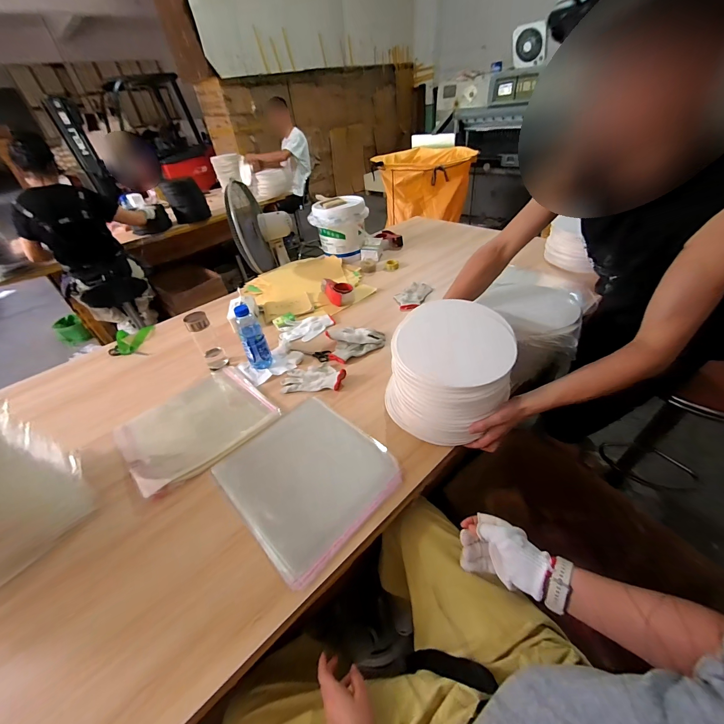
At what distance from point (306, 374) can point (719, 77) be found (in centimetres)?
101.8

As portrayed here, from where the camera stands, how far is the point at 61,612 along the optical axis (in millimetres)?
535

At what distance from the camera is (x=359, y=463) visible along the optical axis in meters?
0.687

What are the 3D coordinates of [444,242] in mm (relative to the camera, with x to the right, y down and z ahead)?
(419, -609, 1603)

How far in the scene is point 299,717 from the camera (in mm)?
514

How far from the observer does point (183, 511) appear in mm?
648

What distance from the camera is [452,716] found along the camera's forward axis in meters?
0.405

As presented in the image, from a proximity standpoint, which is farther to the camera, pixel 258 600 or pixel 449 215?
pixel 449 215

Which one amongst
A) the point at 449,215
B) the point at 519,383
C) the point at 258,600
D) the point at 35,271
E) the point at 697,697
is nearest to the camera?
the point at 697,697

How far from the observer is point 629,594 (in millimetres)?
382

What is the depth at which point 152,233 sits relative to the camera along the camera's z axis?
2.240 metres

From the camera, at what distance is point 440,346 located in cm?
70.3

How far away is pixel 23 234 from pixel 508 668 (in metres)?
2.392

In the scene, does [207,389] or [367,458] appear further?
[207,389]

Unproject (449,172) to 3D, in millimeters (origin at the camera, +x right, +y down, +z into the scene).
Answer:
(593, -1285, 2126)

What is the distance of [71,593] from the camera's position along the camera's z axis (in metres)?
0.553

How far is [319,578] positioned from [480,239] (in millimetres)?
1460

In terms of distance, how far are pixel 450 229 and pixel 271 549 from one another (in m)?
1.650

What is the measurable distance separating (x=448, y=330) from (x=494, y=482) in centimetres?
87.5

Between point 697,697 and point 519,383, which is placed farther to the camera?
point 519,383

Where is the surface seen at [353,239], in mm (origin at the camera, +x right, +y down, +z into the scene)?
(-41, -566, 1457)

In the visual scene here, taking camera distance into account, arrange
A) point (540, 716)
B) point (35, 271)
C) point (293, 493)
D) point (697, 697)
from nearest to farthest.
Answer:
1. point (697, 697)
2. point (540, 716)
3. point (293, 493)
4. point (35, 271)

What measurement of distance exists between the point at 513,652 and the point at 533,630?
4.4cm
